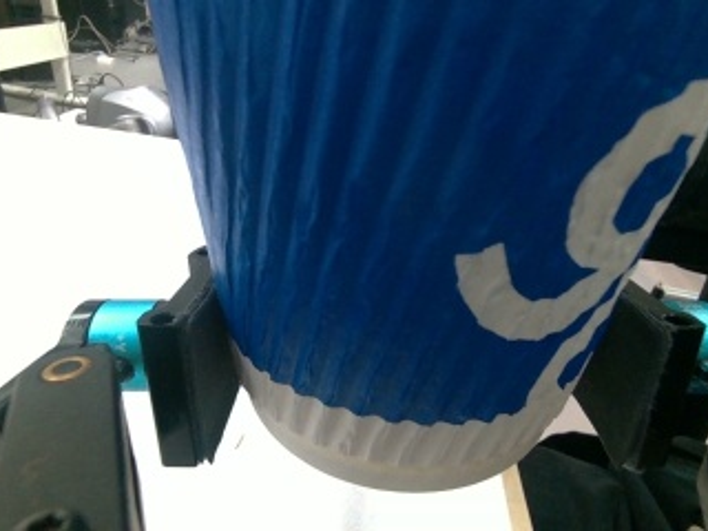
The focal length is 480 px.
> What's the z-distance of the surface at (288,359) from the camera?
7.2 cm.
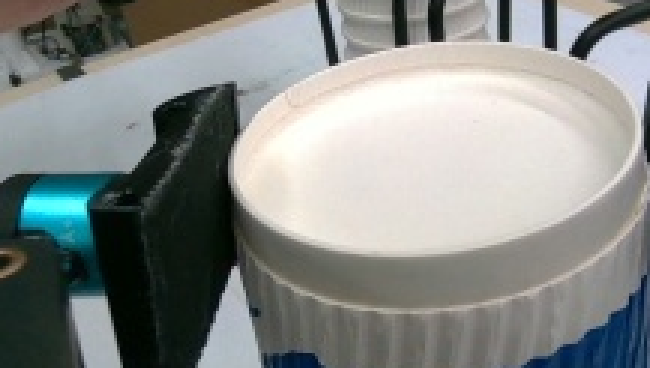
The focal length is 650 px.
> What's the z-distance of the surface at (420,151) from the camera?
9.6 cm.
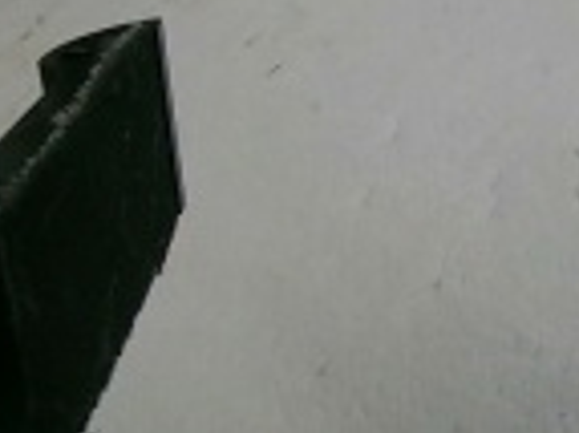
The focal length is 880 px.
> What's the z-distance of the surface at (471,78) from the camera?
20.7 cm.
